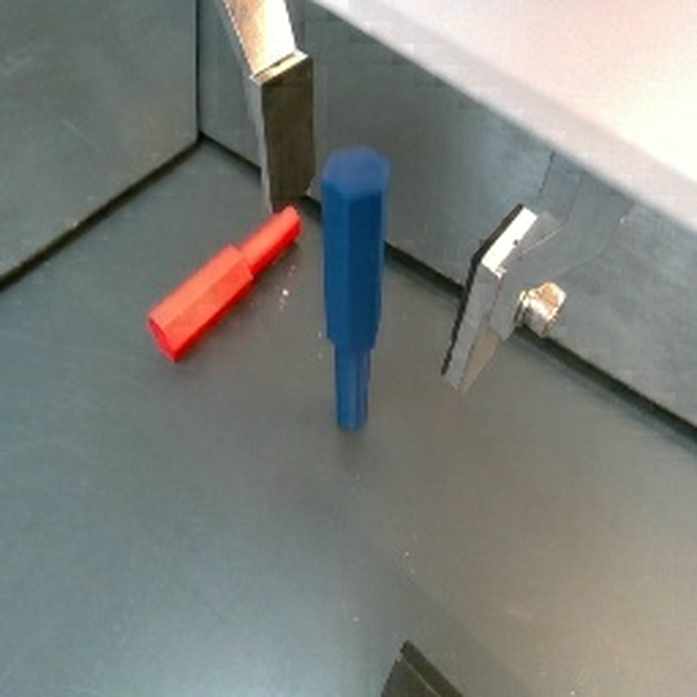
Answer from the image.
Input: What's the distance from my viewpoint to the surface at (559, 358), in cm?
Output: Depth: 22.5 centimetres.
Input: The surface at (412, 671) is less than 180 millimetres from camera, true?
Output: yes
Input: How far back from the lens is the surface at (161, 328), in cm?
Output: Somewhere near 21.2 centimetres.
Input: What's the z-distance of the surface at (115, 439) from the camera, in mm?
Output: That's 203 millimetres.
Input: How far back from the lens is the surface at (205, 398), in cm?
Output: Around 21.5 centimetres.
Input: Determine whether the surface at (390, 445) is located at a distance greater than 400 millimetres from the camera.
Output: no
